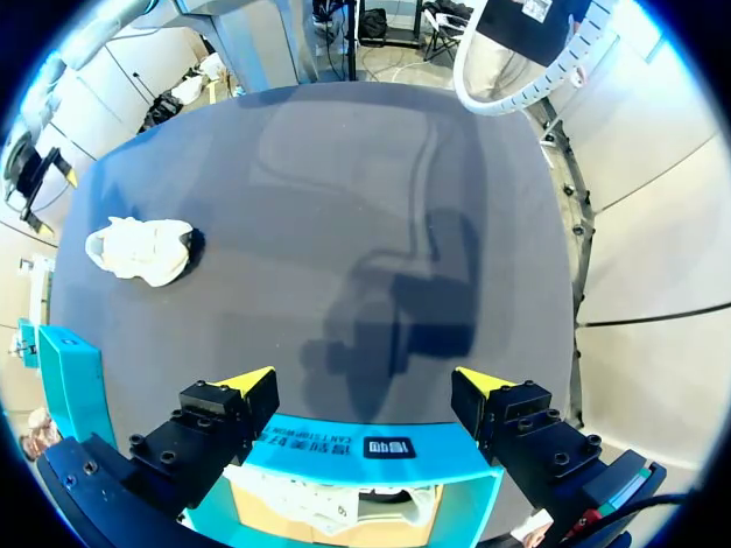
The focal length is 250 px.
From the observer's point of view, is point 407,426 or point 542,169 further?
point 542,169

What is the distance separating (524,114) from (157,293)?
881 millimetres

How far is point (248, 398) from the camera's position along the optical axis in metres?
0.08

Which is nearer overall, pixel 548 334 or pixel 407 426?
pixel 407 426

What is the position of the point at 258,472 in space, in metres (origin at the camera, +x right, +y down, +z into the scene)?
(-0.101, 0.186, 0.158)

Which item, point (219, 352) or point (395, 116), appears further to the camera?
point (395, 116)

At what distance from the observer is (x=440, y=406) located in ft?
0.98

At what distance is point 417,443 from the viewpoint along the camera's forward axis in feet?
0.77

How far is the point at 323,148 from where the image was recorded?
0.38 meters

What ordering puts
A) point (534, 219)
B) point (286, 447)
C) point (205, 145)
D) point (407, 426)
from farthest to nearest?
point (205, 145)
point (534, 219)
point (407, 426)
point (286, 447)

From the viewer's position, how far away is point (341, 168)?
372mm

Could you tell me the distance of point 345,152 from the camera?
1.244 feet

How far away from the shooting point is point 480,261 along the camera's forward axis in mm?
341

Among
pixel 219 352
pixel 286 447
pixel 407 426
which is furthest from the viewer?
pixel 219 352

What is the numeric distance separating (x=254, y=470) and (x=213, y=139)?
575mm

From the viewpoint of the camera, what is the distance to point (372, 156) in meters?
0.38

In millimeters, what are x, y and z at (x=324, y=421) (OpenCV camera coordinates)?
(-56, 201, 291)

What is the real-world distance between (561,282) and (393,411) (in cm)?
35.4

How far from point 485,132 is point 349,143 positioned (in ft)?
0.91

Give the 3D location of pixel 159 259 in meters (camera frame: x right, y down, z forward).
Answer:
(-0.319, -0.024, 0.283)

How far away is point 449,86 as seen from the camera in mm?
1402

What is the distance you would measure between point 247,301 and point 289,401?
0.512ft

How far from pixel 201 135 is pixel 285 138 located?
235 mm
